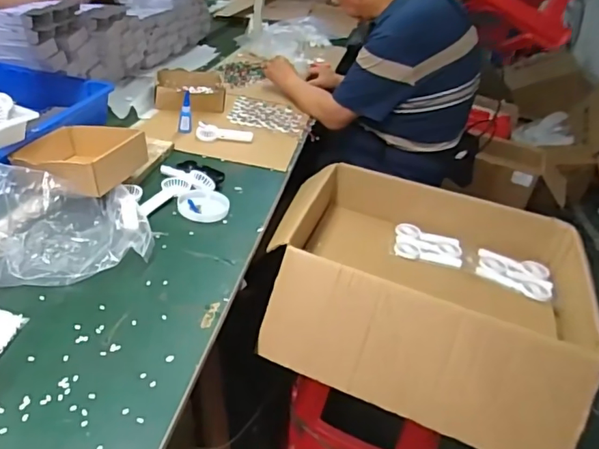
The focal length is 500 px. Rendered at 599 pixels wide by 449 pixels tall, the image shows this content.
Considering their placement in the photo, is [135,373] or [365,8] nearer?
[135,373]

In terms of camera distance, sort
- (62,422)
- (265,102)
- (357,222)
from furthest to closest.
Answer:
1. (265,102)
2. (357,222)
3. (62,422)

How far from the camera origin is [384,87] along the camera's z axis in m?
1.417

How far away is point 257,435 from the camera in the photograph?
1.337 metres

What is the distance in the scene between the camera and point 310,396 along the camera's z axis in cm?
131.9

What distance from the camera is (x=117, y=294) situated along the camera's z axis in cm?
72.1

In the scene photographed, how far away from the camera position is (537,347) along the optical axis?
890 mm

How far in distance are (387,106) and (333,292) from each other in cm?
69.6

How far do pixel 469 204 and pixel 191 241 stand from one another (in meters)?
0.806

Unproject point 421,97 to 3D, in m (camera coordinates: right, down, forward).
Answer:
(0.319, -0.345, 1.427)

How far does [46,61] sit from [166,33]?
772 mm

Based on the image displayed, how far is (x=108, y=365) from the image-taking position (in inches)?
24.01

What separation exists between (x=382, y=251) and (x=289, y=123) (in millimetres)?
461

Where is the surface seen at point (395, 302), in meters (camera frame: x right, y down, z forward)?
(0.161, 0.135, 0.931)

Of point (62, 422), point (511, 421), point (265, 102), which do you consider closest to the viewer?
point (62, 422)

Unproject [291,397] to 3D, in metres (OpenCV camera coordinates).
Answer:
(-0.030, 0.460, 1.372)

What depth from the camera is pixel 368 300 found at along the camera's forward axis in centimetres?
93.3

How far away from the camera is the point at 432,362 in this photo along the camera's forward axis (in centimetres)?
92.7

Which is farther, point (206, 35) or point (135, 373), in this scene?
point (206, 35)

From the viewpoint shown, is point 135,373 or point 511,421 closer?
point 135,373

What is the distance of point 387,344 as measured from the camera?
93.4cm

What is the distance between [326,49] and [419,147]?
1.234m

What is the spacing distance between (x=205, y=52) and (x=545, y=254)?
1504 mm
